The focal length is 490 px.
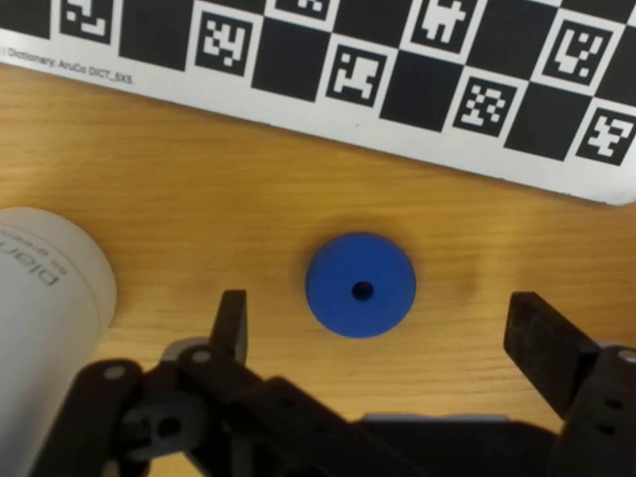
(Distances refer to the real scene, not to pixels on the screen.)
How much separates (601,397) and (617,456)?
0.063 feet

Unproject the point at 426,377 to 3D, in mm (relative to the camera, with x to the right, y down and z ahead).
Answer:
(42, 55, 192)

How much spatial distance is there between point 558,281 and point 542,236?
1.9 centimetres

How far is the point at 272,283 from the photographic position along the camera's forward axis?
0.579 feet

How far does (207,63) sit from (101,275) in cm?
7.8

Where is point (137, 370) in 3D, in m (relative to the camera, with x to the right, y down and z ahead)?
(-0.040, 0.029, 0.106)

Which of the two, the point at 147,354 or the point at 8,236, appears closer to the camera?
the point at 8,236

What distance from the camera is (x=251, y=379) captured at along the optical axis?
105 millimetres

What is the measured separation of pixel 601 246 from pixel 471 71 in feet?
0.26

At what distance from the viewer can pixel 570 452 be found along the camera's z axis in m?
0.08

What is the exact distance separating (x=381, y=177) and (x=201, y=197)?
62 millimetres

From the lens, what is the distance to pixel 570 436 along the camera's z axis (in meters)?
0.08

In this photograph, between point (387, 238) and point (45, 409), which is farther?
point (387, 238)

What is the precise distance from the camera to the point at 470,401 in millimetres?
197

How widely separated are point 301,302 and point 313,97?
0.07 meters

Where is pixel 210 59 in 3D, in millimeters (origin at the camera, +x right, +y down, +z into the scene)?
(-32, -54, 144)

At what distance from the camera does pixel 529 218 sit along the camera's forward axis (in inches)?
6.79

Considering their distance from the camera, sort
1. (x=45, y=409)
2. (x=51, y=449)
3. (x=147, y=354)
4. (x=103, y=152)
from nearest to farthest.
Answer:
(x=51, y=449) < (x=45, y=409) < (x=103, y=152) < (x=147, y=354)

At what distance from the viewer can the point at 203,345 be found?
0.12 meters

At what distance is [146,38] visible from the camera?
5.55 inches

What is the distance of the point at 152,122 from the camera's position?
0.16 metres

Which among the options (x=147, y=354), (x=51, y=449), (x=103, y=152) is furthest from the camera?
(x=147, y=354)
